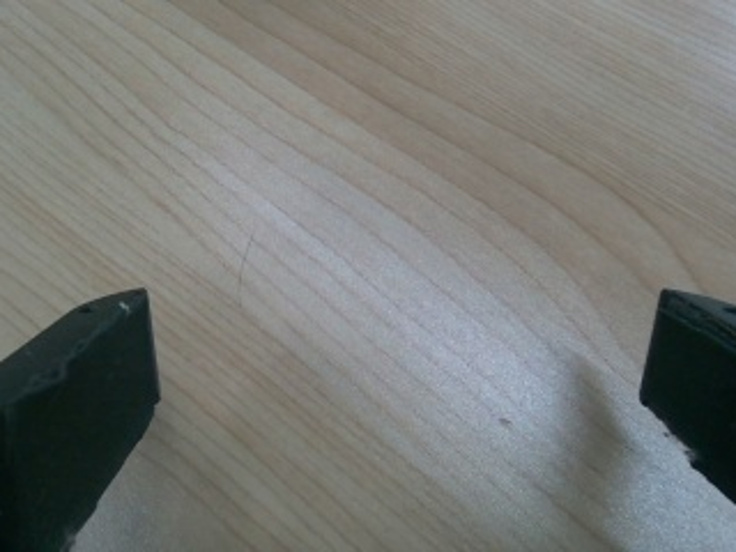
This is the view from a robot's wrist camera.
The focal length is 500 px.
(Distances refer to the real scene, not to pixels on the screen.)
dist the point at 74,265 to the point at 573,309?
12.4 centimetres
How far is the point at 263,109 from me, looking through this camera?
14.6 centimetres
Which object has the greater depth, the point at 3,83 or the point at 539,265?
the point at 3,83
